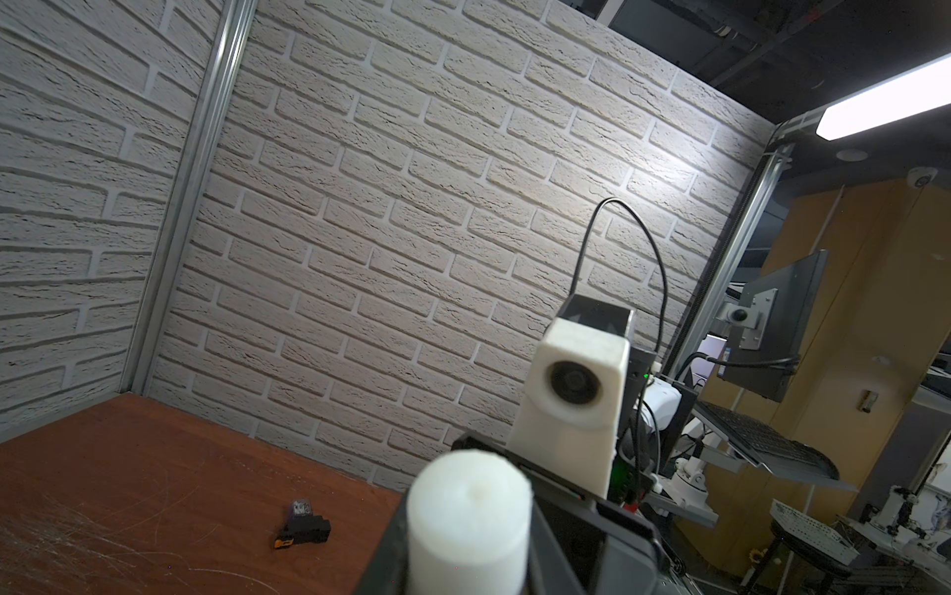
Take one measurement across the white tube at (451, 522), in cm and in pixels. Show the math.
Physical size ≈ 2.5 cm
Opposite edges: (407, 522), (530, 522)
Apparent size = 530 − 407 = 123 px
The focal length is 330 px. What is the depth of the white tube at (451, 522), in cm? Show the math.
Depth = focal length × physical size ÷ apparent size = 330 × 2.5 ÷ 123 = 6.7 cm
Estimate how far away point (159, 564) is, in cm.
40.5
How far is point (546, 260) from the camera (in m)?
0.680
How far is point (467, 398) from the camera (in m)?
0.722
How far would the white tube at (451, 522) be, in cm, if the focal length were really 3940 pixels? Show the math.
Depth = focal length × physical size ÷ apparent size = 3940 × 2.5 ÷ 123 = 80.1 cm
